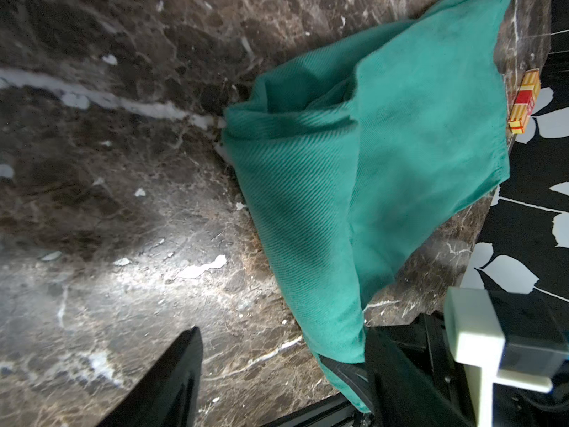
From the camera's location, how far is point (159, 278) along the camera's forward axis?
0.442 ft

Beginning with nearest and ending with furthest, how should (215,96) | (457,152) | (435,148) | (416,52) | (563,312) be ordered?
1. (215,96)
2. (416,52)
3. (435,148)
4. (457,152)
5. (563,312)

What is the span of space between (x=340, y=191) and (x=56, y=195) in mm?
125

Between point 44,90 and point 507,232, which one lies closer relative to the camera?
point 44,90

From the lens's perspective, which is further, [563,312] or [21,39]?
[563,312]

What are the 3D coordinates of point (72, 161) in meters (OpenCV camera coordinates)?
(-0.088, -0.020, 0.101)

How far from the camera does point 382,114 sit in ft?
0.600

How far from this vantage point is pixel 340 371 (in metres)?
0.187

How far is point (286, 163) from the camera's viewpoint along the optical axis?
0.362 ft

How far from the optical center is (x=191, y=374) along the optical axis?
0.304ft

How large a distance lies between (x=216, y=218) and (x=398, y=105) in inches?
6.41

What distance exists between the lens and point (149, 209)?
0.123m

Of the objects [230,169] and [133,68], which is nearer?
[133,68]

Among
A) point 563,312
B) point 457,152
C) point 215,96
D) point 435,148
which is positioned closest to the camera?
point 215,96

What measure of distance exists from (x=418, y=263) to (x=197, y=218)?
34.0cm

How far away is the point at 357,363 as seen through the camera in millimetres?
182

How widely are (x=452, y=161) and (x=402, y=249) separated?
0.359 ft

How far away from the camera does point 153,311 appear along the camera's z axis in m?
0.137

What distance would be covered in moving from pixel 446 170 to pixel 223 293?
0.865 ft

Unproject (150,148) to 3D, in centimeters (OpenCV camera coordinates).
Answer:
(-6.4, -2.9, 11.7)

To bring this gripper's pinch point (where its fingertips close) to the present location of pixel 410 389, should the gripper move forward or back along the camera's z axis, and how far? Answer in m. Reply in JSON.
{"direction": "back", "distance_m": 0.028}

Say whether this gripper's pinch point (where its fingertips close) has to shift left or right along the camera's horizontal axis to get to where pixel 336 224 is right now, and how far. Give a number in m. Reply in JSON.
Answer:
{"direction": "right", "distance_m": 0.026}

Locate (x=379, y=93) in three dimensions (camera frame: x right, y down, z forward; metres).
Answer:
(0.070, -0.083, 0.173)

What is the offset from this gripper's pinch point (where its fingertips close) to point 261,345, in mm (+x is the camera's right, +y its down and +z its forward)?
(-21, 51, 101)

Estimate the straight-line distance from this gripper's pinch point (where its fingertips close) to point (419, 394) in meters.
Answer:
0.046

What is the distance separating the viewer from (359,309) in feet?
0.532

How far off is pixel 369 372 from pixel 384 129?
6.28 inches
